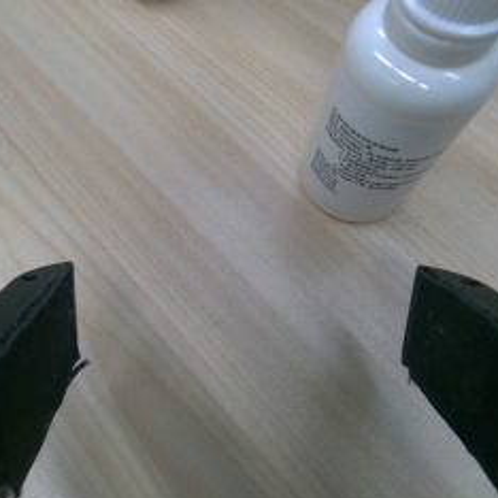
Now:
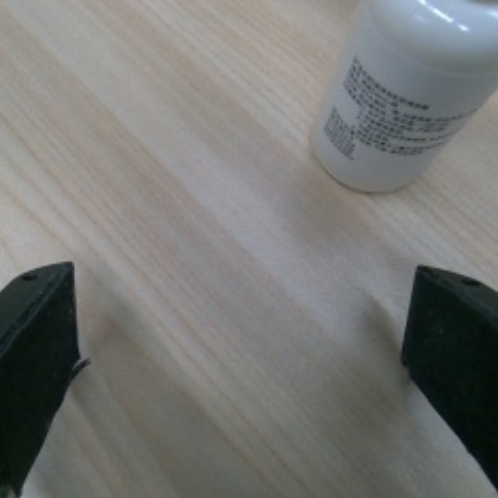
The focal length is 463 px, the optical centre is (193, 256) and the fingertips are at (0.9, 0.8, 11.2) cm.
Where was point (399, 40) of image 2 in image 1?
[370, 94]
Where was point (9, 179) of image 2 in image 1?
[25, 208]
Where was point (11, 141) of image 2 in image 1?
[28, 174]
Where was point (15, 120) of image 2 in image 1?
[32, 155]
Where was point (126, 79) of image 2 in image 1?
[133, 118]
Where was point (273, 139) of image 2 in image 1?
[266, 173]
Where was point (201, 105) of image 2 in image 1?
[200, 142]
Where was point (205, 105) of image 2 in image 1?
[204, 142]
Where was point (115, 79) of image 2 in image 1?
[123, 118]
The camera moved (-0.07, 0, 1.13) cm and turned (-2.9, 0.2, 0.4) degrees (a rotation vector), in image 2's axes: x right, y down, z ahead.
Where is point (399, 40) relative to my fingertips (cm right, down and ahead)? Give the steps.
Match in image 1: (370, 94)
Lens distortion: small
Corrected for the turn = (370, 94) rotated by (2.9, -0.2, -0.4) degrees = (370, 66)
Disparity in x = 370 - 399 = -29 px
Pixels from centre = 370 - 193 = 177 px
Depth = (focal length * move right - pixels from centre * move ahead) / disparity = (463 * (-0.07) - 177 * 1.13) / (-29) = (-32.41 - 200.01) / (-29) = -232.42 / (-29) = 8.0 cm
Right of the camera = (x - centre x) * depth / focal length = (399 - 193) * 8.0 / 463 = 3.6 cm
Down from the camera = (y - centre y) * depth / focal length = (40 - 256) * 8.0 / 463 = -3.7 cm
Offset = (right, down, depth) - fingertips = (3.6, -3.7, 8.0) - (0.9, 0.8, 11.2) = (2.7, -4.5, -3.2) cm
Between the fingers? no
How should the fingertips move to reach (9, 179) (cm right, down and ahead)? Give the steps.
Match in image 1: (25, 208)
Lens distortion: small
Corrected for the turn = (25, 208) rotated by (2.9, -0.2, -0.4) degrees = (22, 185)
Disparity in x = 22 - 9 = 13 px
Pixels from centre = 22 - 193 = -171 px
Depth = (focal length * move right - pixels from centre * move ahead) / disparity = (463 * (-0.07) - (-171) * 1.13) / 13 = (-32.41 - (-193.23)) / 13 = 160.82 / 13 = 12.4 cm
Right of the camera = (x - centre x) * depth / focal length = (9 - 193) * 12.4 / 463 = -4.9 cm
Down from the camera = (y - centre y) * depth / focal length = (179 - 256) * 12.4 / 463 = -2.1 cm
Offset = (right, down, depth) - fingertips = (-4.9, -2.1, 12.4) - (0.9, 0.8, 11.2) = (-5.8, -2.9, 1.2) cm
Between the fingers? no
